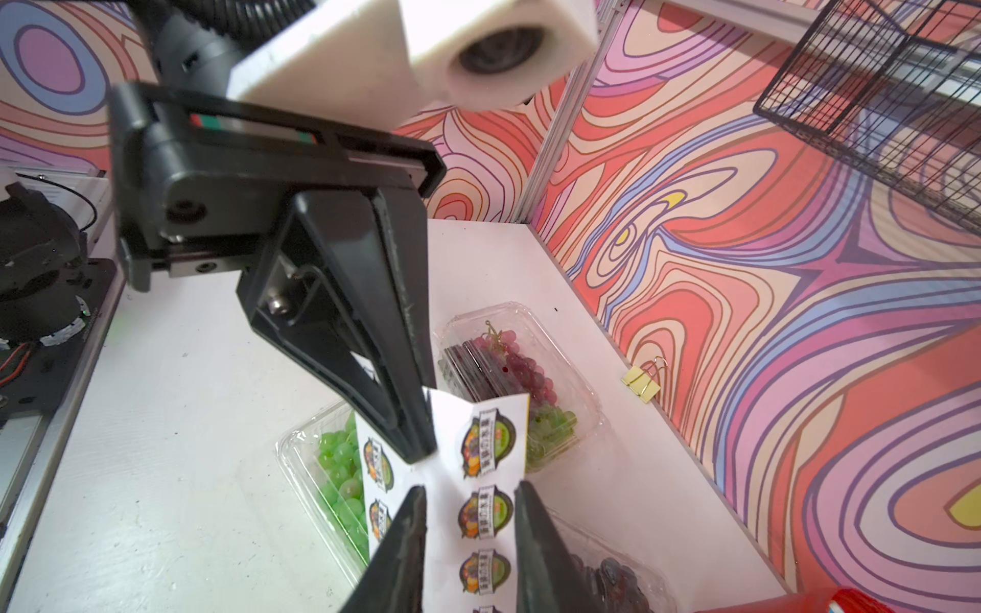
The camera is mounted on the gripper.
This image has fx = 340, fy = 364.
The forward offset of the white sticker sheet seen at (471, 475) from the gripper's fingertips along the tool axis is 0.01 metres.
